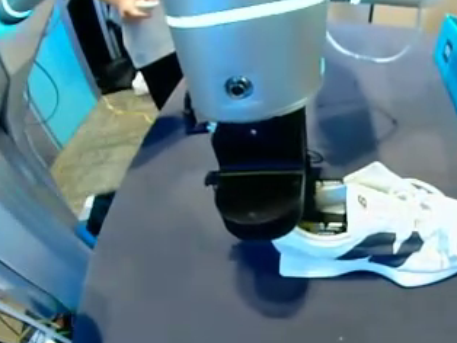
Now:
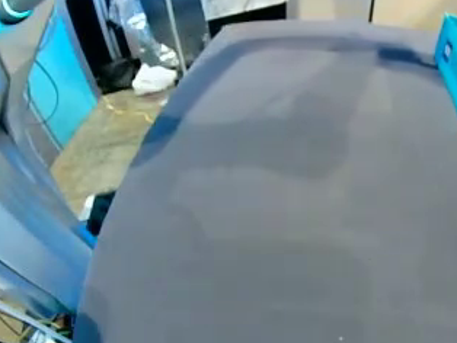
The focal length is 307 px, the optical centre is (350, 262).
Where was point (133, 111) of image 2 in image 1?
[132, 111]
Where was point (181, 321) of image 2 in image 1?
[181, 322]
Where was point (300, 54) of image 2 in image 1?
hidden
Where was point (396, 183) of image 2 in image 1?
hidden
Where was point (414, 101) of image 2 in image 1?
[413, 101]
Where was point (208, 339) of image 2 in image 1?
[208, 339]
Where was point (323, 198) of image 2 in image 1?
hidden
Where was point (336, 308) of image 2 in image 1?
[336, 308]
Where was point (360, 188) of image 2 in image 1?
hidden
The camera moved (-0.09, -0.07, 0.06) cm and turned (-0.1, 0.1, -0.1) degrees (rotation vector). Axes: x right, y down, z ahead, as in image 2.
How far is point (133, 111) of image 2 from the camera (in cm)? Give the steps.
Same point in image 1: (132, 111)
Lens distortion: too large to triangulate
Depth by eye ≈ 162.1 cm
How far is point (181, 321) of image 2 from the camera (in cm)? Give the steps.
Same point in image 1: (181, 322)
Lens distortion: too large to triangulate
Depth by eye ≈ 33.8 cm
